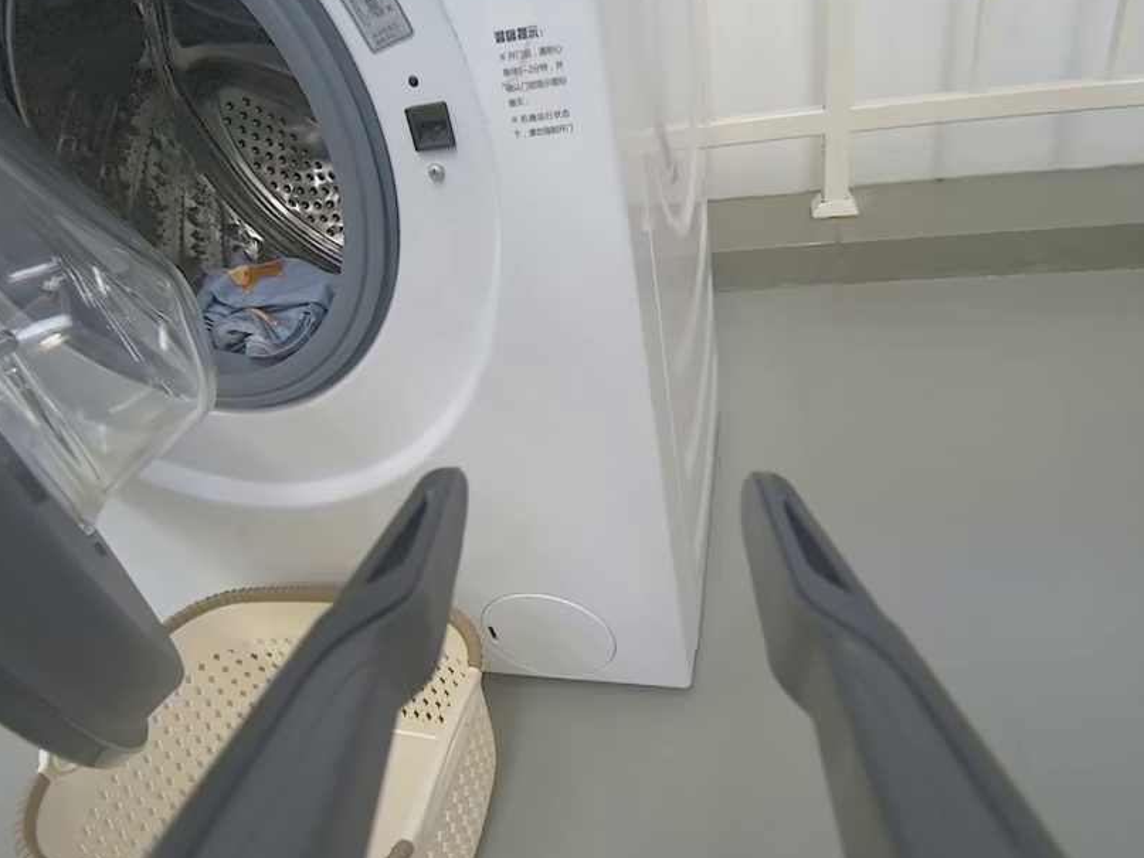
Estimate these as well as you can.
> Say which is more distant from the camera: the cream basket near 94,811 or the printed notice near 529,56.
the cream basket
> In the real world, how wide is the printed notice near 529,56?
30 millimeters
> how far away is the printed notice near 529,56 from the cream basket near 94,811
555 millimeters
